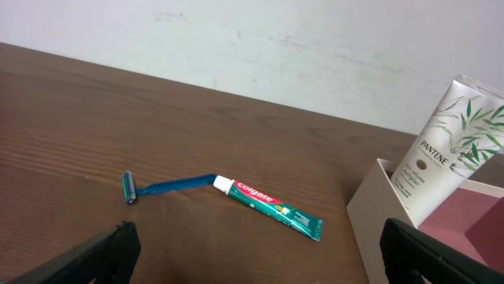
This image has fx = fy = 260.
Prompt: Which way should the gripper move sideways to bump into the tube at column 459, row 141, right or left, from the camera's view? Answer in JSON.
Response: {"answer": "right"}

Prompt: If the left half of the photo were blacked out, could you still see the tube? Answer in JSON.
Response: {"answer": "yes"}

